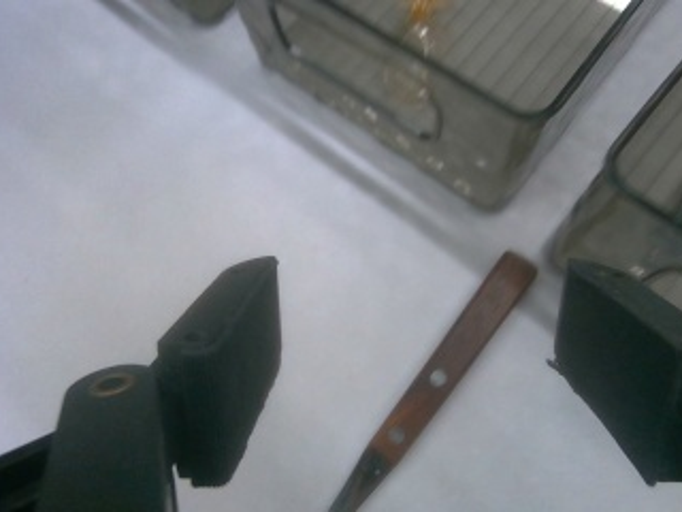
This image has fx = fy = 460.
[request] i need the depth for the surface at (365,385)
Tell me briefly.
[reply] 0.190 m or so.
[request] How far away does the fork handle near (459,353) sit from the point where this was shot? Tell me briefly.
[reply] 0.179 m, roughly.
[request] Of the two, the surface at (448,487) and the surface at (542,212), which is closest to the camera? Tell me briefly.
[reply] The surface at (448,487).
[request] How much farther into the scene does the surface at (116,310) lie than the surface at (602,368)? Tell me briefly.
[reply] It's 0.135 m deeper.
